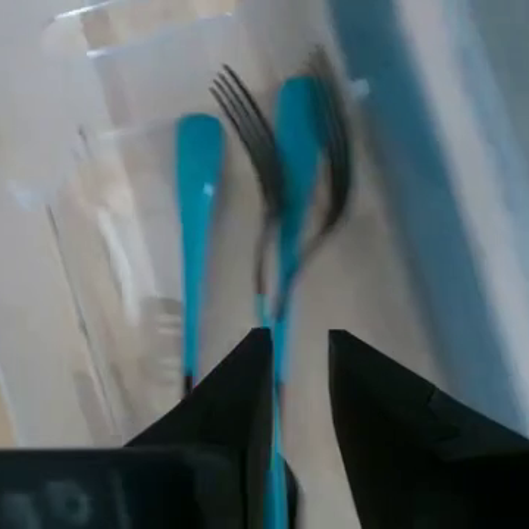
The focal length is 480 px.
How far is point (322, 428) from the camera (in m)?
0.179
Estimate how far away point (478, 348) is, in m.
0.169
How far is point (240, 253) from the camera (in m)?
0.180
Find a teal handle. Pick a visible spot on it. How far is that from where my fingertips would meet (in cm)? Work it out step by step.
Where the fingertips would meet: at (306, 345), depth ≈ 10.9 cm
Teal handle: at (200, 137), depth ≈ 17.7 cm
Forward = object depth − fingertip depth = 17.7 − 10.9 = 6.8 cm
Right of the fingertips ≈ -3.3 cm
Down from the fingertips ≈ -6.6 cm
Straight-line distance = √(forward² + right² + down²) = √(6.8² + (-3.3)² + (-6.6)²) = 10.0 cm
